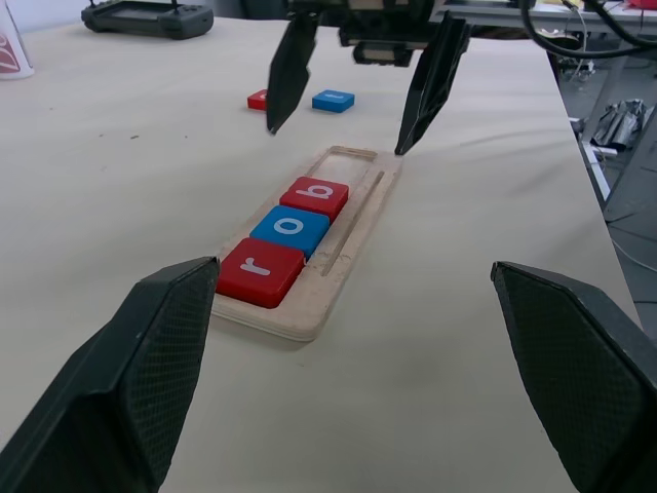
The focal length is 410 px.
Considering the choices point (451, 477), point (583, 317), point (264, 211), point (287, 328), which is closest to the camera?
point (583, 317)

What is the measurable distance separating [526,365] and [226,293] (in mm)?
120

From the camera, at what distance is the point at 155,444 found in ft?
0.22

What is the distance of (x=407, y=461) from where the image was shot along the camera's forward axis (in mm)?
123

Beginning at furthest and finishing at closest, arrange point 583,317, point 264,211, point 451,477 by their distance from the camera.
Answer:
point 264,211 > point 451,477 > point 583,317

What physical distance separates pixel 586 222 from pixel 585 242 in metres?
0.02

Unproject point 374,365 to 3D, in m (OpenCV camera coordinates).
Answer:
(0.017, 0.044, 0.152)

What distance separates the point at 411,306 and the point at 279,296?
0.06 m

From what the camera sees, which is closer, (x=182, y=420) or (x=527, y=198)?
(x=182, y=420)

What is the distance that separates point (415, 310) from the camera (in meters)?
0.17

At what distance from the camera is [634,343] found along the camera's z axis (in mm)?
63

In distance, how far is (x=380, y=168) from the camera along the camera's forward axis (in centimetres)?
27.0

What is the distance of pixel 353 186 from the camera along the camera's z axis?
252mm

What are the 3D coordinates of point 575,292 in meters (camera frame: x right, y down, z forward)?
(0.045, 0.008, 0.074)

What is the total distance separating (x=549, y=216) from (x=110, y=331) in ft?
0.80

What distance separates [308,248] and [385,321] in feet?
0.16

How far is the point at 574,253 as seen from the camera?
0.705ft

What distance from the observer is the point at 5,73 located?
0.44m

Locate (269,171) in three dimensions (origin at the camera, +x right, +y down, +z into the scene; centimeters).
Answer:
(-4.0, -5.3, 27.4)

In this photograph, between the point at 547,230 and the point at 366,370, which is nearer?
the point at 366,370

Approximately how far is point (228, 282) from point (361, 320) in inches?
2.27

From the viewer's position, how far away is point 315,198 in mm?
222

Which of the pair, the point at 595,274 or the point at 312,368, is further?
the point at 595,274
